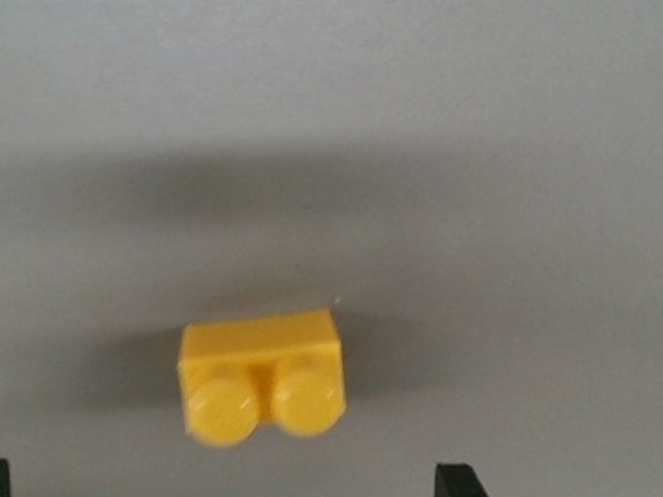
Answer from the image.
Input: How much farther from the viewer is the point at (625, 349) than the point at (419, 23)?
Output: Around 5.3 cm
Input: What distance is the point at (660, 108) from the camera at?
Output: Around 31.4 cm
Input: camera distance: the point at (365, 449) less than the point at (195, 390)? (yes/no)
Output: No
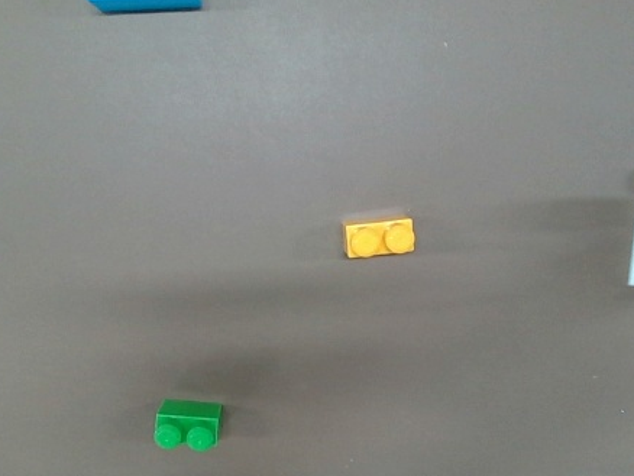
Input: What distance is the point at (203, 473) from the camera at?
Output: Around 59.4 cm
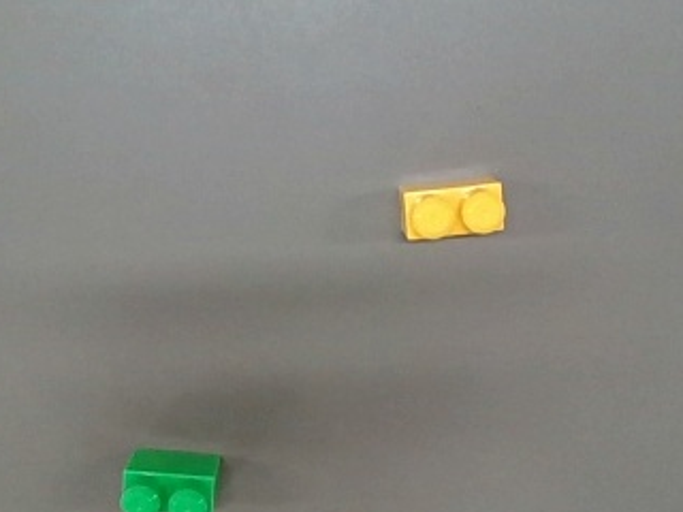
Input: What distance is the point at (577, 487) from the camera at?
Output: Around 61.0 cm
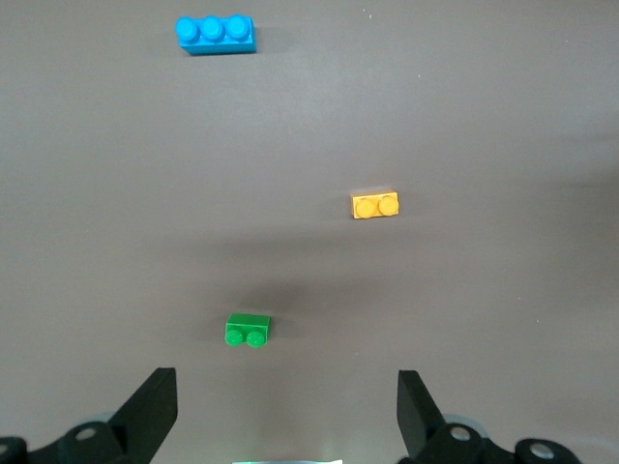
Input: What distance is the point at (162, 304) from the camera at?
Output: Around 59.5 cm
